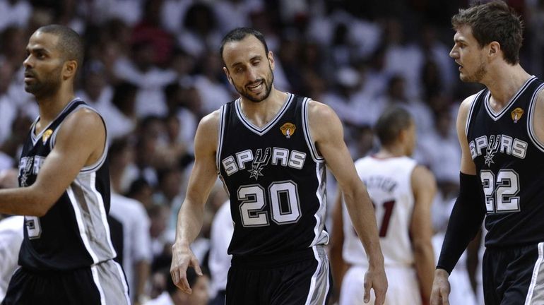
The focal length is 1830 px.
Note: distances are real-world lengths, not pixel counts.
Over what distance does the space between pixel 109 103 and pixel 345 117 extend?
21.7 feet

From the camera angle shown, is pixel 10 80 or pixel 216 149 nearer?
pixel 216 149

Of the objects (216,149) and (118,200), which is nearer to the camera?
(216,149)

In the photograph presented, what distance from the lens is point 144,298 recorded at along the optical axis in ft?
66.7

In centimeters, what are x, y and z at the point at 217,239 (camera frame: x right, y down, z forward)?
(-55, 88, 1850)

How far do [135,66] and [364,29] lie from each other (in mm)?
8431

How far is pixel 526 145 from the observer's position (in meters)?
10.7

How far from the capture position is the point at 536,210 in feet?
34.8

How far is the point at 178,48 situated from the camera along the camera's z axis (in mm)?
28594

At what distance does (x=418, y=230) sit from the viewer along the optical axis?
15953mm

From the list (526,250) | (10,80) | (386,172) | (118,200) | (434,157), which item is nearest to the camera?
(526,250)

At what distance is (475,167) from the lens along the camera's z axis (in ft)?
38.5

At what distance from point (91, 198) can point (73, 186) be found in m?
0.14

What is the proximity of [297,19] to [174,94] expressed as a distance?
7.26m

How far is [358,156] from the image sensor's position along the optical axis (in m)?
28.7

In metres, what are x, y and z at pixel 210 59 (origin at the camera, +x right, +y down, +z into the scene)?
(-0.96, -1.45, 28.61)

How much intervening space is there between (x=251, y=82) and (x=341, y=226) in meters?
5.22

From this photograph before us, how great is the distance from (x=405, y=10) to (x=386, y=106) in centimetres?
616

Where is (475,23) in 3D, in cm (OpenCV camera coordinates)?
(124, -79, 1120)

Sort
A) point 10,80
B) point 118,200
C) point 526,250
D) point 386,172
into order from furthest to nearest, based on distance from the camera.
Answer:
point 10,80
point 118,200
point 386,172
point 526,250

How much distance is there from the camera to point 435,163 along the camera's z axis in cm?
3108

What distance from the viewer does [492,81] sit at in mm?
11187

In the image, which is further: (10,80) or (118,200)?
(10,80)
